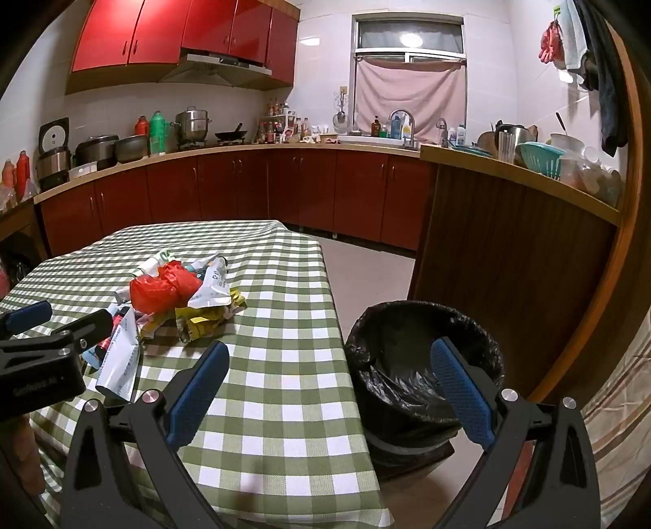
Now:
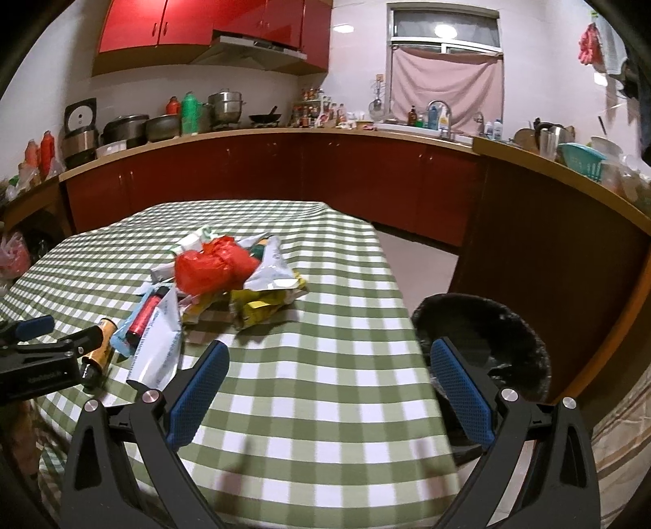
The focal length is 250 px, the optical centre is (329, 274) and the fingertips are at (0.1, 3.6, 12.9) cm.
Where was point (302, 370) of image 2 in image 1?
[234, 375]
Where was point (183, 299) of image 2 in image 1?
[141, 318]
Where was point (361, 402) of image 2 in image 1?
[284, 403]
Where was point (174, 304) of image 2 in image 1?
[132, 322]
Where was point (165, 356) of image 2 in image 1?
[125, 366]
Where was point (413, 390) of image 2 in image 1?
[333, 393]
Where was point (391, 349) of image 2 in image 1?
[317, 356]
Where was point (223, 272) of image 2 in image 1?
[170, 293]
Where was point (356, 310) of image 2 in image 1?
[288, 322]
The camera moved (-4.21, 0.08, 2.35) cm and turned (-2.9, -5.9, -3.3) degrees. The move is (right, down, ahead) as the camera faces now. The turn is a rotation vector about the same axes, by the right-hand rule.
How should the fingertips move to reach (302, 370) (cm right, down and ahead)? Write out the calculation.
Same point in image 1: (234, 375)
Lens distortion: too large to triangulate
Depth ≈ 16.6 cm
Right of the camera ≈ -1.9 cm
Down from the camera ≈ 6.7 cm
From the fingertips = (right, down, depth) − fingertips = (-1.9, 6.7, 16.6) − (0.1, 3.6, 12.9) = (-2.0, 3.1, 3.7) cm
Between the fingers? no
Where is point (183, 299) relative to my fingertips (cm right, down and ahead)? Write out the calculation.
Same point in image 1: (141, 318)
Lens distortion: too large to triangulate
Depth ≈ 20.4 cm
Right of the camera ≈ -13.6 cm
Down from the camera ≈ 2.3 cm
From the fingertips = (right, down, depth) − fingertips = (-13.6, 2.3, 20.4) − (0.1, 3.6, 12.9) = (-13.7, -1.3, 7.5) cm
Between the fingers? no
